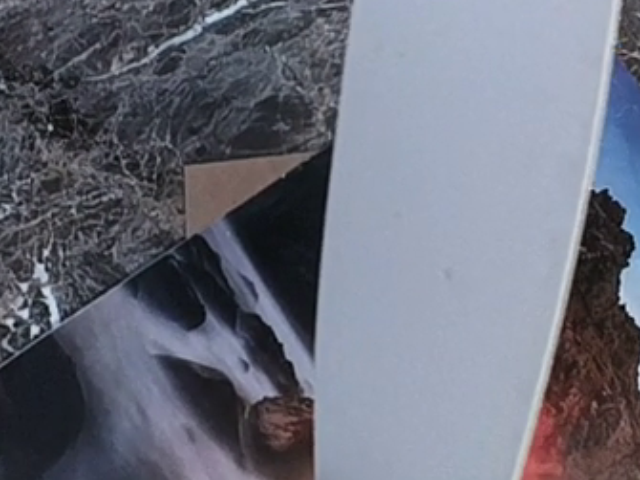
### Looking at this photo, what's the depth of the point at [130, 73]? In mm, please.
322 millimetres

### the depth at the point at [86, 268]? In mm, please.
309 millimetres

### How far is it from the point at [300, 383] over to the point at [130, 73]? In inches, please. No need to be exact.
7 inches

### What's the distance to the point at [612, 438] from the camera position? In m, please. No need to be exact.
0.27 metres

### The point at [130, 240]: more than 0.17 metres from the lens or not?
yes

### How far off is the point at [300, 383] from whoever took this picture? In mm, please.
288 millimetres

